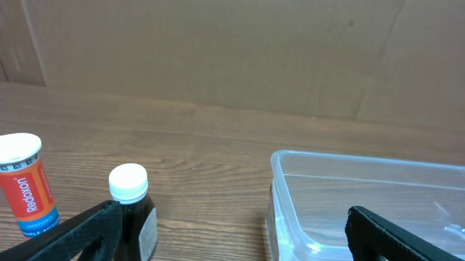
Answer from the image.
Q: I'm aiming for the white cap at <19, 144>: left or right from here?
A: left
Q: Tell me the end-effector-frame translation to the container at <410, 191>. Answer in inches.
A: 9.3 inches to the right; 5.3 inches down; 6.8 inches forward
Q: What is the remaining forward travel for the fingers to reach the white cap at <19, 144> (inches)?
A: 3.1 inches
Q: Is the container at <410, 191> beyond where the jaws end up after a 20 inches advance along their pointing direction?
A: no
